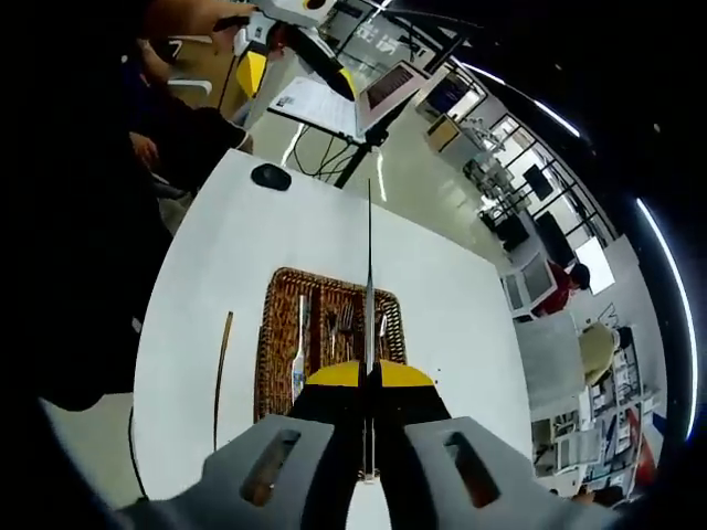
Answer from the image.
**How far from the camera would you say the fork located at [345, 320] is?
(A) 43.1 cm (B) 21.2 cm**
(A)

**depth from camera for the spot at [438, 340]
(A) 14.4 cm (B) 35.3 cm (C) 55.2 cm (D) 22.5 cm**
(C)

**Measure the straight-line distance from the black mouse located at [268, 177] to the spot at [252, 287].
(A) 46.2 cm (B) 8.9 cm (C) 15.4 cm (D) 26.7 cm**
(D)

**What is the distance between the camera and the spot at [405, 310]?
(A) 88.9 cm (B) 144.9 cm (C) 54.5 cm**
(C)

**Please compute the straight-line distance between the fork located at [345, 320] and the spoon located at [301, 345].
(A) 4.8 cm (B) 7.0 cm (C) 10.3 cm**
(C)

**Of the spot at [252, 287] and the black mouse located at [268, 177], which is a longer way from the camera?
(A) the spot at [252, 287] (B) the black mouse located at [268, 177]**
(B)

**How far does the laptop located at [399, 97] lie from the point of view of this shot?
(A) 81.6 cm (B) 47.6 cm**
(B)

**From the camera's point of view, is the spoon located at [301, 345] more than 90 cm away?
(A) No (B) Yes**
(A)

